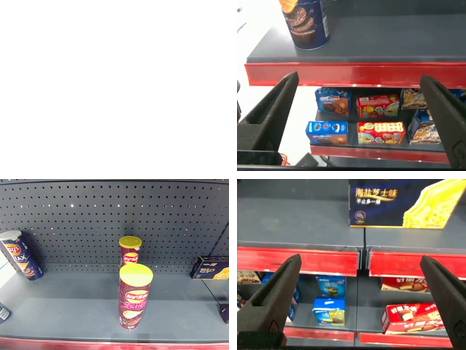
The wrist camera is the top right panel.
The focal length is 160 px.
Which one's nearer, the surface at (x=433, y=144) or the surface at (x=285, y=92)?
Answer:
The surface at (x=285, y=92), by the look of it.
Which would the camera see as farther away: the surface at (x=275, y=106) or the surface at (x=376, y=71)?
Answer:
The surface at (x=376, y=71) sits farther back.
How far into the scene is the surface at (x=425, y=43), counting from the camera? I need it in cm.
Answer:
Its depth is about 25.6 centimeters.
distance camera the surface at (x=355, y=50)
I need it in cm.
Answer:
About 24.9 centimeters.
Could you work out the distance between the surface at (x=433, y=144) and the surface at (x=457, y=50)? I need it in cm.
Answer:
approx 38.8 centimeters
I'd like the distance from the camera to the surface at (x=457, y=50). I need it in cm.
Answer:
The camera is 24.0 centimeters from the surface at (x=457, y=50).
